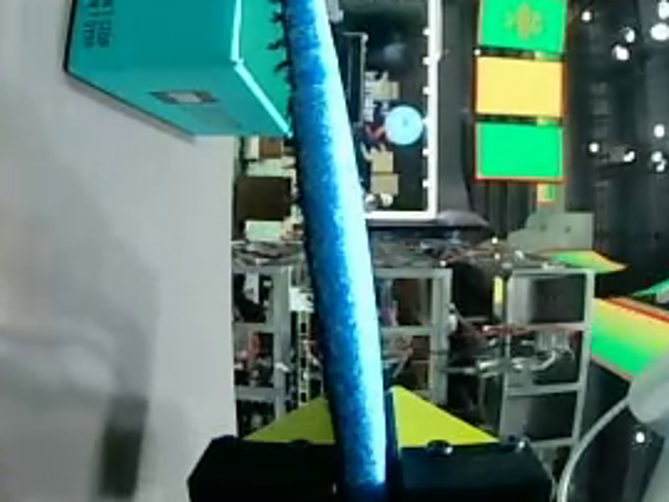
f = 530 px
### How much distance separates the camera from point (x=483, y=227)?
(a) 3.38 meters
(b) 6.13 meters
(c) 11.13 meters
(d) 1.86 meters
(b) 6.13 meters

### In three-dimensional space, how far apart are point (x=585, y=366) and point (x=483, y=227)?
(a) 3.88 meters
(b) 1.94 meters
(a) 3.88 meters

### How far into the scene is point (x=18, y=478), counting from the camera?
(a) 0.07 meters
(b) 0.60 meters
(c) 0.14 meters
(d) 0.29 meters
(d) 0.29 meters

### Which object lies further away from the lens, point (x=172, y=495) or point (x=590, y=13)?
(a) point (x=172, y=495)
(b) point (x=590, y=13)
(b) point (x=590, y=13)

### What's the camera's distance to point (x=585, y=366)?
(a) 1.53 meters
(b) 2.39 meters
(b) 2.39 meters

